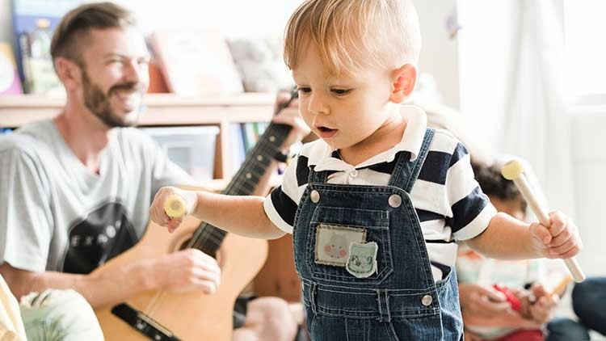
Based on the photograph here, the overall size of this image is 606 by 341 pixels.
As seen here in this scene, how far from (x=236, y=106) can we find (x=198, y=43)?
0.96ft

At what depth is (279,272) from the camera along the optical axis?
8.24 ft

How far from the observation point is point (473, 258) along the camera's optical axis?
76.9 inches

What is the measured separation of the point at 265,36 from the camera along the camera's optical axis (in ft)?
8.15

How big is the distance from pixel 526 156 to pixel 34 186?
5.32 ft

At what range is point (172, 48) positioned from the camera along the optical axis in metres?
2.31

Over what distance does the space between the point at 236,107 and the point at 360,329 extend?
1.42 metres

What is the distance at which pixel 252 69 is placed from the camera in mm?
2381

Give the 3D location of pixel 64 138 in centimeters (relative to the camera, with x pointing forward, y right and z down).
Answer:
(189, -61, -8)

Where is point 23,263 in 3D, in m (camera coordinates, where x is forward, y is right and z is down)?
(1.71, -0.65, 0.22)

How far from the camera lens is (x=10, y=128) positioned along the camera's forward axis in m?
1.98

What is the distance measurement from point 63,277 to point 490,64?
167cm

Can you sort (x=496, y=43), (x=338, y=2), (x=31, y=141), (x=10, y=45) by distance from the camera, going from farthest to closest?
(x=496, y=43), (x=10, y=45), (x=31, y=141), (x=338, y=2)

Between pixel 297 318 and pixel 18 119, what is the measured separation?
1001 mm

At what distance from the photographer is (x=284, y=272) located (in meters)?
2.51

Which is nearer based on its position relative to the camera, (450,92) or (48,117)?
(48,117)

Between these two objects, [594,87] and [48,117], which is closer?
[48,117]

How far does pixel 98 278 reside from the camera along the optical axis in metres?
1.74

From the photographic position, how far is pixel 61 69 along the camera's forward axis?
6.43ft

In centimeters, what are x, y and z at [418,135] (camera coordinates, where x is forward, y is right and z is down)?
(91, 14, -4)

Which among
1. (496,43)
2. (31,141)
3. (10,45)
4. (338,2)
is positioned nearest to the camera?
(338,2)

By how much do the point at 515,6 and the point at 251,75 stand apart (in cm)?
100

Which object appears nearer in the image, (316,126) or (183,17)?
(316,126)
